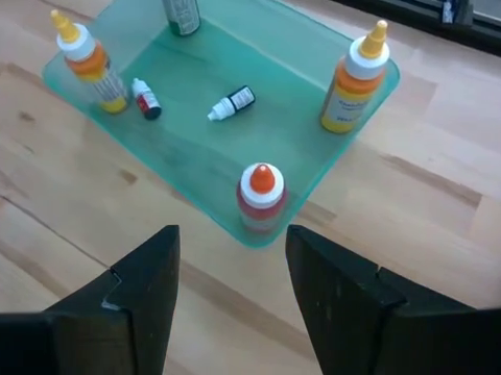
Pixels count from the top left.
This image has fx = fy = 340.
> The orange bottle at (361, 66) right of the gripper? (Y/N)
Y
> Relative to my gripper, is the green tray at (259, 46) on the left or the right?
Compared with the jaws, the green tray at (259, 46) is off to the right.
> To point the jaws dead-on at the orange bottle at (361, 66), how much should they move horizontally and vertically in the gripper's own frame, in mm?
Aligning the claw with the orange bottle at (361, 66) in the tool frame takes 95 millimetres to the right and 52 millimetres up.
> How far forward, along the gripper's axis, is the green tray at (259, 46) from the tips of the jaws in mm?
Depth-wise, along the approach, the green tray at (259, 46) lies in front of the fingers by 295 millimetres.
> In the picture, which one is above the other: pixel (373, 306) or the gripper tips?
In the picture, the gripper tips are above pixel (373, 306).
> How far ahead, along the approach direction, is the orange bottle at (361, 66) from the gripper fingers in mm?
The approach-axis offset between the TCP and the orange bottle at (361, 66) is 150 millimetres.
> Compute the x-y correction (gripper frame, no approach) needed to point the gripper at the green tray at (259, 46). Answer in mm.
The sideways and vertical offset from the gripper's axis to the green tray at (259, 46) is 44 millimetres to the right and 69 millimetres up.
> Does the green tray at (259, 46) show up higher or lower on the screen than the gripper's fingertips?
The green tray at (259, 46) is higher in the picture.
